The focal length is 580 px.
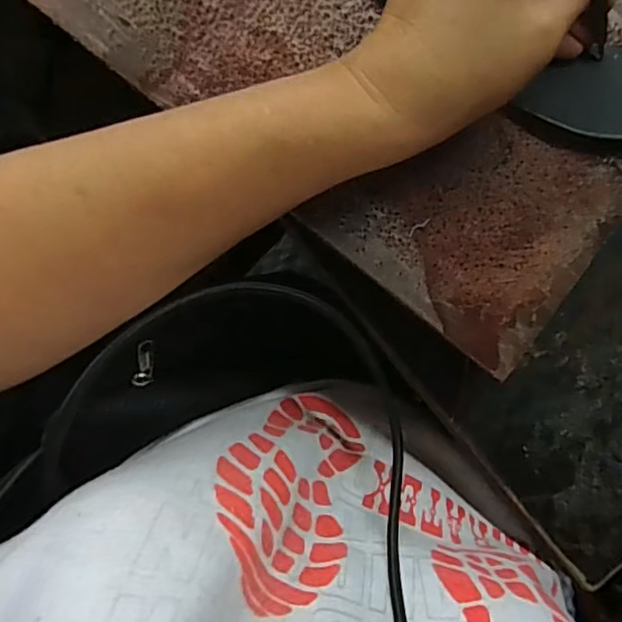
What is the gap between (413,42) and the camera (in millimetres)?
196

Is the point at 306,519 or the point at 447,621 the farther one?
the point at 306,519

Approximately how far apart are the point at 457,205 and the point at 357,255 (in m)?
0.052

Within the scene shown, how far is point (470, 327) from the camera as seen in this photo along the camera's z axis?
0.842 ft

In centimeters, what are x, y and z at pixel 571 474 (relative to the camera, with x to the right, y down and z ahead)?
(13.9, 8.6, 29.4)

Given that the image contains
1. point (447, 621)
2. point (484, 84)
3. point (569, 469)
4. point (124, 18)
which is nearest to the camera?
point (484, 84)

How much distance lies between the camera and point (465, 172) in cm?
25.7

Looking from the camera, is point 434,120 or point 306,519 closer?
point 434,120

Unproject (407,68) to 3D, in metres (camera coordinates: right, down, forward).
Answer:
(0.035, -0.086, 0.197)

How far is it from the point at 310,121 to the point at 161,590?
15.5cm

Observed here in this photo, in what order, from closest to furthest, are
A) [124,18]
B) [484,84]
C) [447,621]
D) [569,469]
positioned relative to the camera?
[484,84] < [447,621] < [124,18] < [569,469]

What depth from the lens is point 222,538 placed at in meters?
0.208

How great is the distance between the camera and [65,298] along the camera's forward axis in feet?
0.734

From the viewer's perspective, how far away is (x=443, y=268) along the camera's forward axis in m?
0.257

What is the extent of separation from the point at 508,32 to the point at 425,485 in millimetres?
232

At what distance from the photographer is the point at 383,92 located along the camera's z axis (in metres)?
0.200

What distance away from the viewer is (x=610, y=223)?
0.840ft

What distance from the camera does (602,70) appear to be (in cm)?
25.0

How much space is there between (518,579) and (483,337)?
0.105 metres

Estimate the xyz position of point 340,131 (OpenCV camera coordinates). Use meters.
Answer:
(0.012, -0.065, 0.204)

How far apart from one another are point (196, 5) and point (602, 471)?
30.3 centimetres

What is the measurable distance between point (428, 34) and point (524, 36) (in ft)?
0.113

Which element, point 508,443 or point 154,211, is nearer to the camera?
point 154,211
